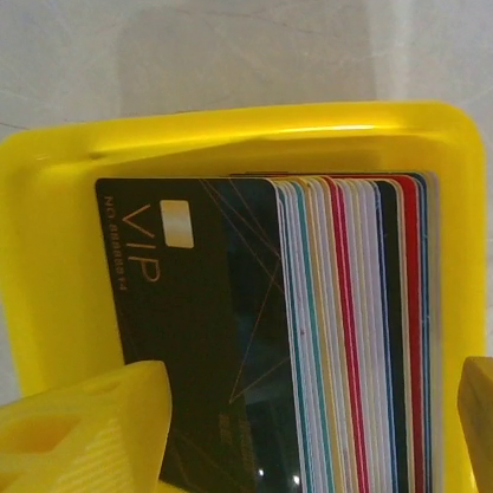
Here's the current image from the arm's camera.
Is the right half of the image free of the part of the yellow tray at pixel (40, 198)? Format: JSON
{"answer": "yes"}

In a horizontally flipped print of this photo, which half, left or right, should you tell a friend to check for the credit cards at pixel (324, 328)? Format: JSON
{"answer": "left"}

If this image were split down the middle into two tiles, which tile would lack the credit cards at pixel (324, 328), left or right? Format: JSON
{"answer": "left"}

